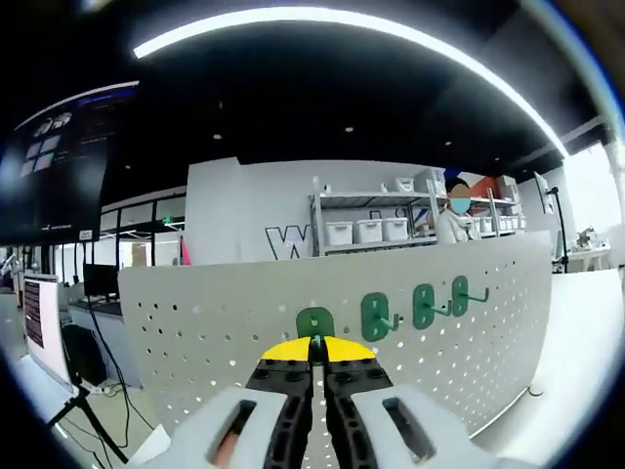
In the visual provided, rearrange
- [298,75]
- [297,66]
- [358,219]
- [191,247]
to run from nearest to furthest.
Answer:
[297,66] → [298,75] → [191,247] → [358,219]

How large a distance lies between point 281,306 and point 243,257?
2.586 m

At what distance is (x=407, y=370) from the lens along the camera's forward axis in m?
0.162

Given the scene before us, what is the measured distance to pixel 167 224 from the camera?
2.998 metres

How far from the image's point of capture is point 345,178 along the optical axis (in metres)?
2.893

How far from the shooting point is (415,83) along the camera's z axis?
5.098 feet

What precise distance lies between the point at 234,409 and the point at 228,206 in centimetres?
278.5

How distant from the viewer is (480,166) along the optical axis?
297.0 centimetres

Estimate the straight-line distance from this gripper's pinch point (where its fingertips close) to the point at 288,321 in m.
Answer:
0.043

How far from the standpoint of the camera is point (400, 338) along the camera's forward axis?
0.541ft

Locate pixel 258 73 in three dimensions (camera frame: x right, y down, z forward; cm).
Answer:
(-53.9, -161.0, 145.7)

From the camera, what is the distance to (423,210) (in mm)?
2996

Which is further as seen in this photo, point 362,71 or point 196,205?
point 196,205

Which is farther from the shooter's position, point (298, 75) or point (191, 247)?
point (191, 247)

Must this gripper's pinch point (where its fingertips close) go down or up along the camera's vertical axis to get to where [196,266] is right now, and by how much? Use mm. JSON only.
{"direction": "up", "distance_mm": 28}

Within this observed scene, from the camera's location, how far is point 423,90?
5.343 feet

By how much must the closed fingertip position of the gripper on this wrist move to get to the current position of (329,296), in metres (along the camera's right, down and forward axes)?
(0.015, -0.005, 0.040)

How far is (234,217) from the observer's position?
2.543 meters

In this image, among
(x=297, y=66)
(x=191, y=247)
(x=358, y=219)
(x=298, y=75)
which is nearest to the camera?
(x=297, y=66)

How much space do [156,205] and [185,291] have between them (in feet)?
13.372

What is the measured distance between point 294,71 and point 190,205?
212.1 cm

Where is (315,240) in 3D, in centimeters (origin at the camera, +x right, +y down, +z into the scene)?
(2.2, -0.1, 267.3)

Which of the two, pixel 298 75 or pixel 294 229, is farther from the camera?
pixel 294 229

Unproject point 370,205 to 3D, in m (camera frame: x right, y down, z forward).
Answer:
(0.784, -0.490, 2.779)

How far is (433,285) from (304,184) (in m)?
2.791

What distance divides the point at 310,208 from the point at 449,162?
2.716 metres

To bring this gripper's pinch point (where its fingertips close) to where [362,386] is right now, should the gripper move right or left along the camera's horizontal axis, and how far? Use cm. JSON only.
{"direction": "right", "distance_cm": 1.9}
